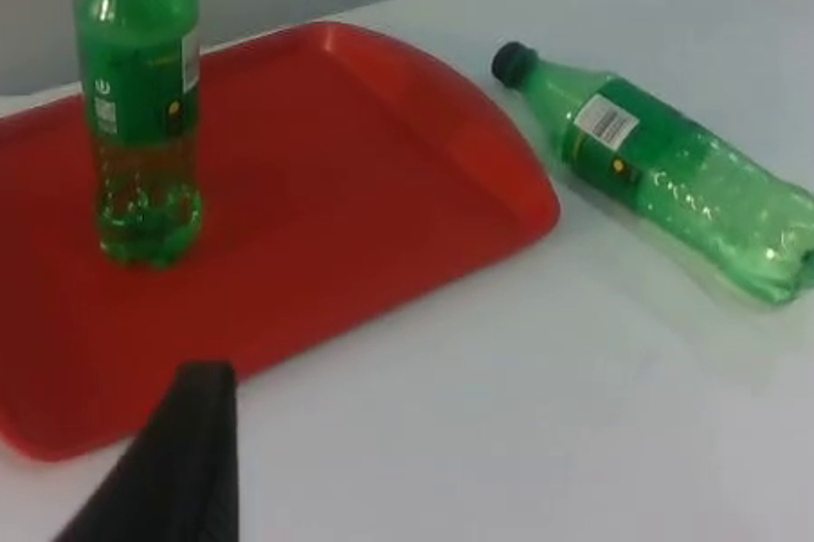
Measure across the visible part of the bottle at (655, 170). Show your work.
True span ≈ 6.3 cm
Opposite edges: (632, 209), (688, 118)
Span in the image = √((688 - 632)² + (209 - 118)²) = 107 px
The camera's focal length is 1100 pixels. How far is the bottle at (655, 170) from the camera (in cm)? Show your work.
Depth = focal length · true span / span in the image = 1100 · 6.3 / 107 = 64.8 cm
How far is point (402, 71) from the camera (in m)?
0.756
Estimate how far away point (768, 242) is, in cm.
60.0
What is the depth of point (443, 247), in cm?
64.1
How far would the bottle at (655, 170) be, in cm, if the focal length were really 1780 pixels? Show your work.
Depth = focal length · true span / span in the image = 1780 · 6.3 / 107 = 104.8 cm
